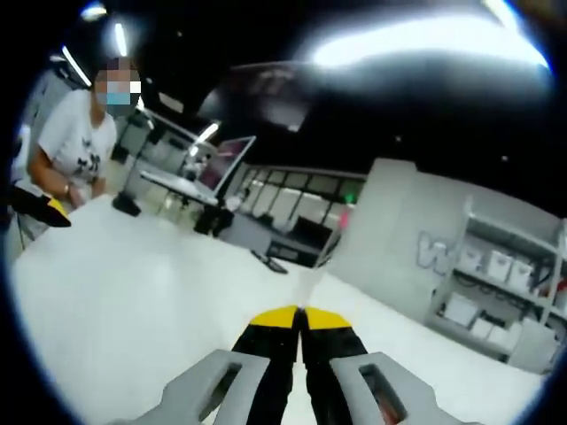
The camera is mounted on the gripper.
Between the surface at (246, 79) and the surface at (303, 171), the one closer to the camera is the surface at (246, 79).
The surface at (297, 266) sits 89.4 cm from the camera.
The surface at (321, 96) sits 53.1 cm from the camera.
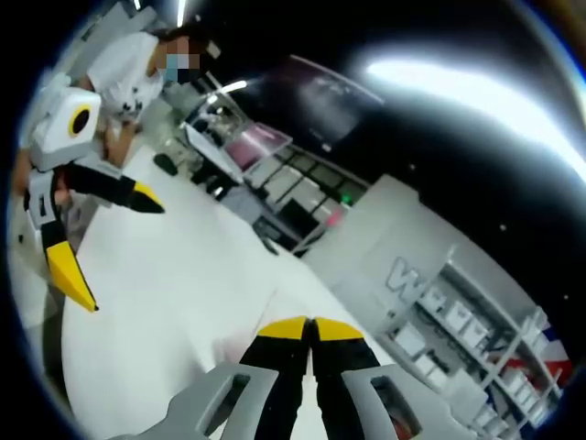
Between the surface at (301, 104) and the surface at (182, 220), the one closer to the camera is the surface at (182, 220).
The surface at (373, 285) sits 261.9 cm from the camera.
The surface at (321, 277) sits 287.4 cm from the camera.
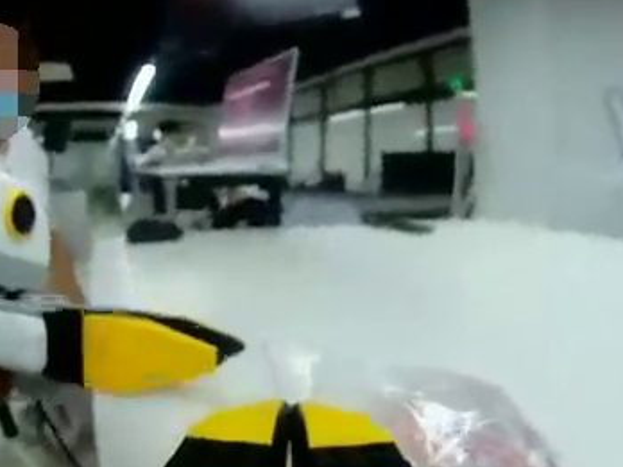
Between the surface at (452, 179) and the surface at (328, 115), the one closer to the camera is the surface at (452, 179).
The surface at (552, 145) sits 230.5 cm from the camera.
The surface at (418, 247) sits 65.5 cm from the camera.
